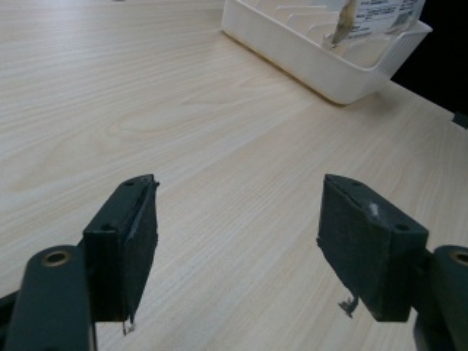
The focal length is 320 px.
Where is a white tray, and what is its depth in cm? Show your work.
Location: (278, 27)
Edge pixels: (223, 20), (398, 67)
Size in pixels = sqrt((398 - 223)**2 + (67 - 20)**2) = 181 px
Physical size ~ 22.6 cm
Depth = focal length * physical size / size in pixels = 320 * 22.6 / 181 = 40.0 cm
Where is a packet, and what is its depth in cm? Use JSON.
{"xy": [369, 18], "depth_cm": 33.3}
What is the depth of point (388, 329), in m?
0.182
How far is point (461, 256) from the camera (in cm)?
6.3
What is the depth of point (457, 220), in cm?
27.4
